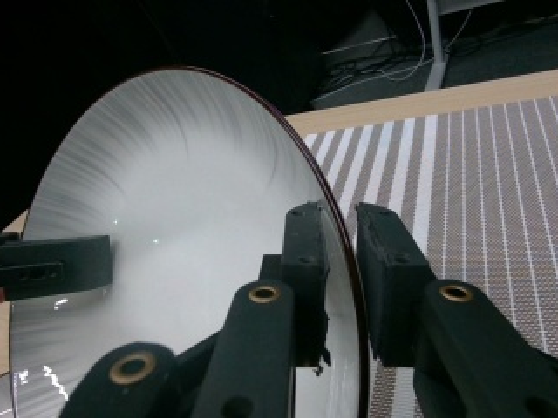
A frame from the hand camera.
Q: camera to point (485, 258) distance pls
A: Approx. 23.7 centimeters
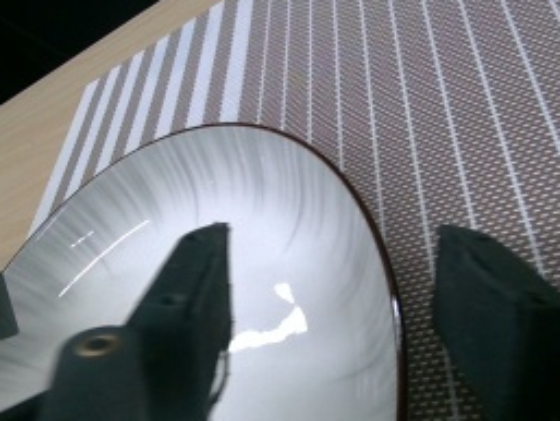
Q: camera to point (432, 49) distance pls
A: Approx. 17.1 centimeters
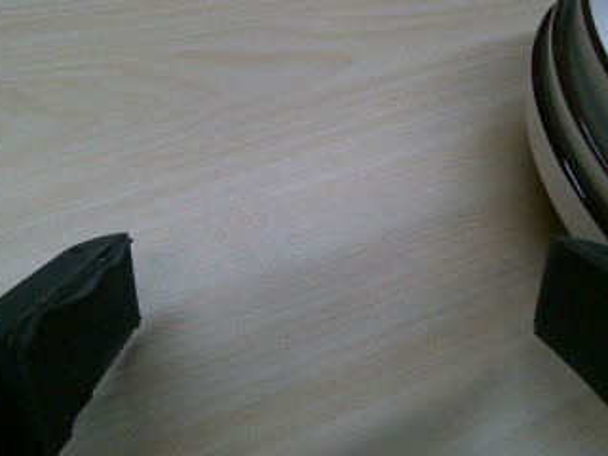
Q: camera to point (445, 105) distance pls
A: Approx. 15.5 centimeters
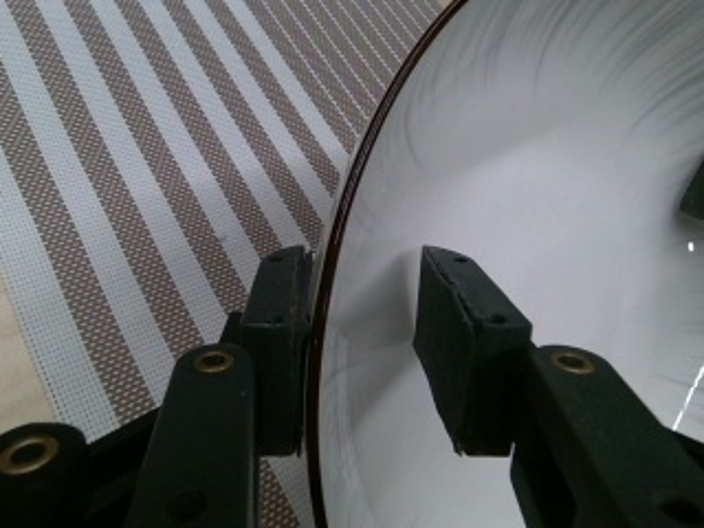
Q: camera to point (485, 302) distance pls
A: Approx. 8.0 centimeters
